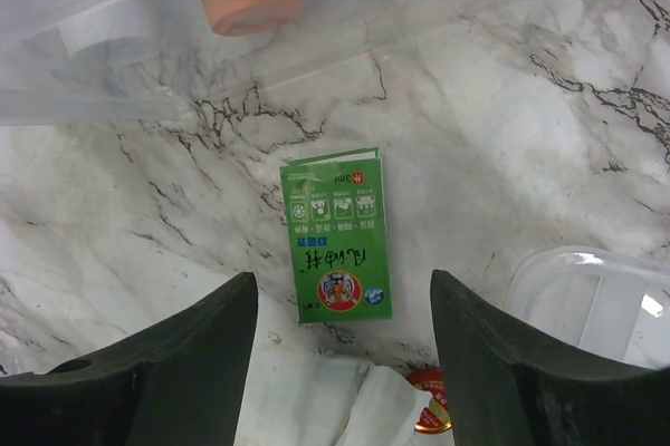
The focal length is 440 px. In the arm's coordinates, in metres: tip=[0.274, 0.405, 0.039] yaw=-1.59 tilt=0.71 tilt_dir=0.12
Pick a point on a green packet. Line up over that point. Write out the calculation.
Green packet: at (333, 199)
Spot straight below the gripper: (343, 279)
Error right in the image ~ -0.003 m
Error up in the image ~ 0.028 m
Image right, in the arm's axes = (cos(yaw), sin(yaw)) = (cos(-1.59), sin(-1.59)) = (-0.019, -1.000)
Image up, in the arm's axes = (-sin(yaw), cos(yaw)) = (1.000, -0.019)
Move = error right * image right + error up * image up = -0.003 * (-0.019, -1.000) + 0.028 * (1.000, -0.019) = (0.028, 0.002) m
New position = tip + move = (0.274, 0.405) + (0.028, 0.002) = (0.302, 0.407) m
Length of the move = sqrt(0.028**2 + 0.002**2) = 0.028 m
Lined up already (within 0.02 m)? 0.028 >= 0.02, so no
